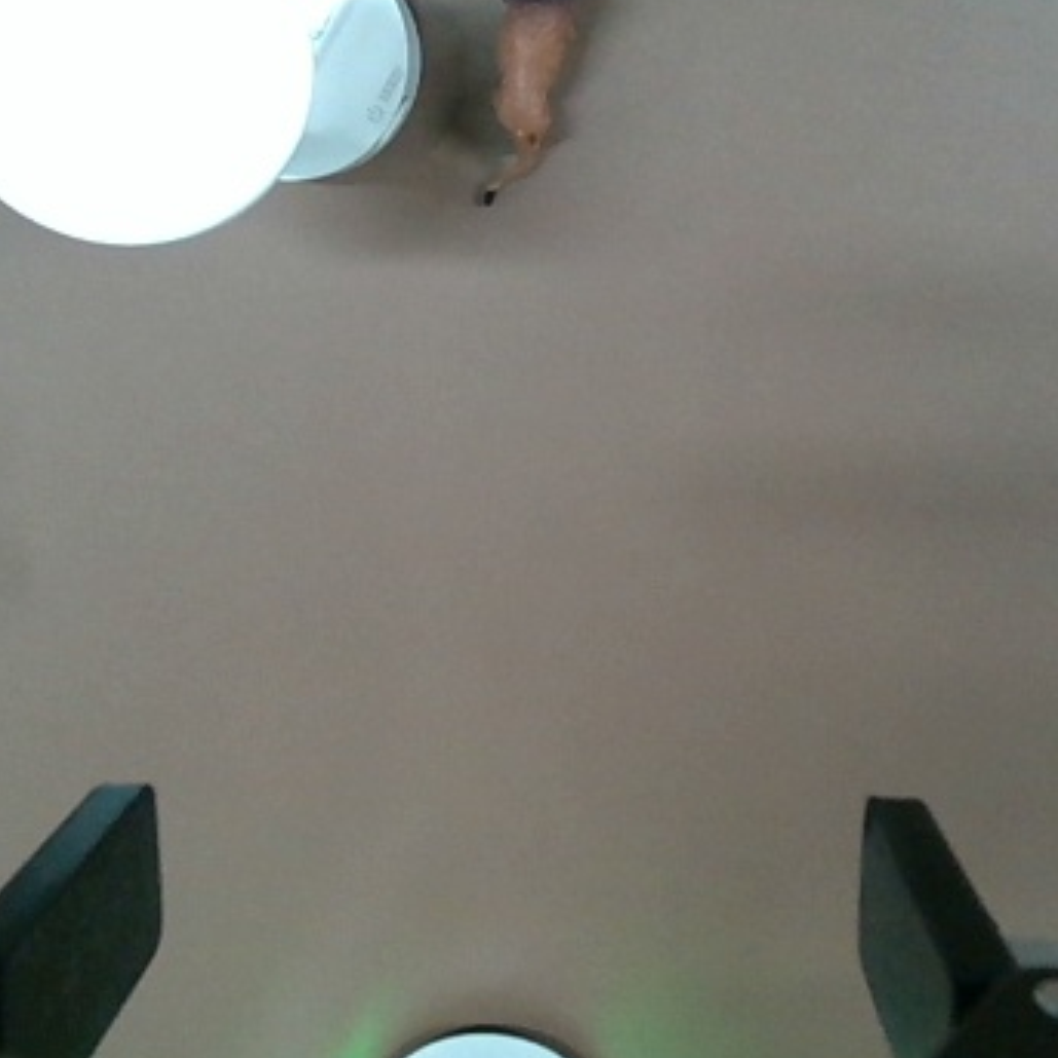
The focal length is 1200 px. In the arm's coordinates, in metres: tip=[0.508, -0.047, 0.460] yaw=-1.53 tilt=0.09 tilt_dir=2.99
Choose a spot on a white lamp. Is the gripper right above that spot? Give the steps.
White lamp: at (146, 60)
Going straight down, the gripper lands at: (582, 374)
Offset right in the picture ~ -0.130 m
Offset up in the picture ~ 0.136 m
Picture right, in the arm's axes = (cos(yaw), sin(yaw)) = (cos(-1.53), sin(-1.53)) = (0.041, -0.999)
Picture up, in the arm's axes = (-sin(yaw), cos(yaw)) = (0.999, 0.041)
Move = offset right * picture right + offset up * picture up = -0.130 * (0.041, -0.999) + 0.136 * (0.999, 0.041) = (0.131, 0.135) m
New position = tip + move = (0.508, -0.047) + (0.131, 0.135) = (0.639, 0.088) m
Length of the move = sqrt(0.131**2 + 0.135**2) = 0.188 m
Lined up (within 0.02 m)? 0.188 >= 0.02, so no
